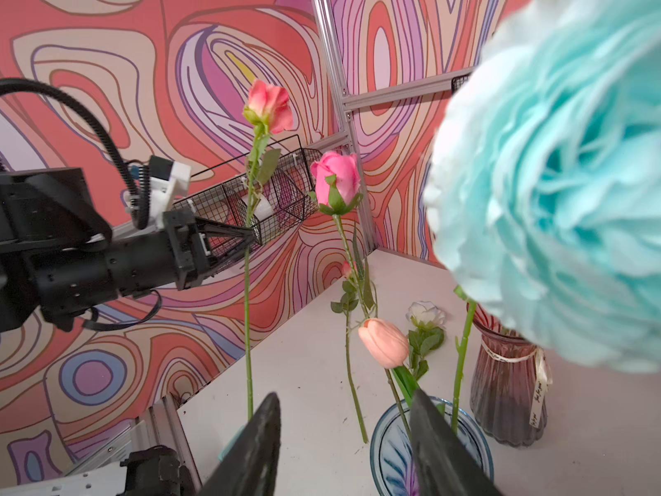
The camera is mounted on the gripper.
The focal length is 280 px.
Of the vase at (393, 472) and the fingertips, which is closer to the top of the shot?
The fingertips
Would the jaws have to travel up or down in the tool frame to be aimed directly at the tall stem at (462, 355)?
Down
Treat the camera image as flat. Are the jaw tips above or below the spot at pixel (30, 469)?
Above
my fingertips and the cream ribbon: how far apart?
About 357 millimetres
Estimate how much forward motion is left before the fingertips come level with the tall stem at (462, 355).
About 105 millimetres
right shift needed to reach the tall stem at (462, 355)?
Yes
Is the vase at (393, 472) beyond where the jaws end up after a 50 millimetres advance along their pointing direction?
Yes
